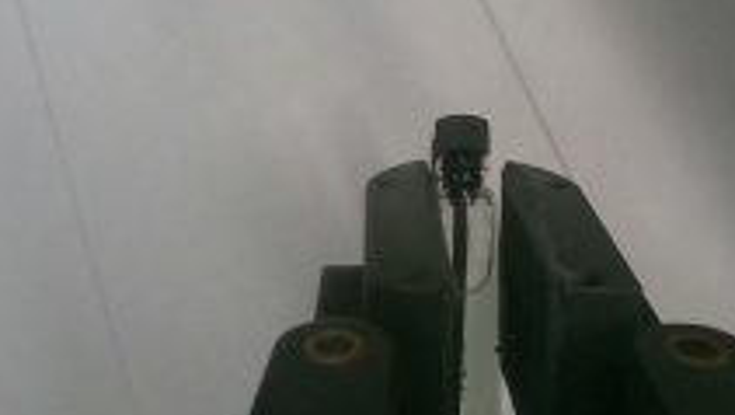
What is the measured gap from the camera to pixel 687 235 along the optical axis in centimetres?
14.3

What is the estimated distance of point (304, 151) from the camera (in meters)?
0.151

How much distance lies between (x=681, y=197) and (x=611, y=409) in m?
0.080

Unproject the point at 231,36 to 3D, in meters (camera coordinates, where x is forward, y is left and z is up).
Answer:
(0.159, 0.028, 0.036)

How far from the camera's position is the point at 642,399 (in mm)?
68

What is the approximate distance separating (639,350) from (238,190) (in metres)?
0.096

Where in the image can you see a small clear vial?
(475, 350)

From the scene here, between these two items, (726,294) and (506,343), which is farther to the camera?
(726,294)

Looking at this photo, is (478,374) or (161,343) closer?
(478,374)

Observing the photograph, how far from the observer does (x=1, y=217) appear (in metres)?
0.150

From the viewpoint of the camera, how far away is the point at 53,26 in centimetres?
16.1

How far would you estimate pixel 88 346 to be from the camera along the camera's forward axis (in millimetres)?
143

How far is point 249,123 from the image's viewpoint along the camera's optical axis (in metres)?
0.153

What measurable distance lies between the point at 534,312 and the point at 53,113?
11.3cm

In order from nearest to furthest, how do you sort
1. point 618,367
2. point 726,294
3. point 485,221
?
point 618,367
point 485,221
point 726,294

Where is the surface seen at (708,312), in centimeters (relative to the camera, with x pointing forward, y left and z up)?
(13.9, -6.4, -2.0)

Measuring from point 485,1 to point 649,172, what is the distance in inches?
1.93

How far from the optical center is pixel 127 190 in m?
0.151
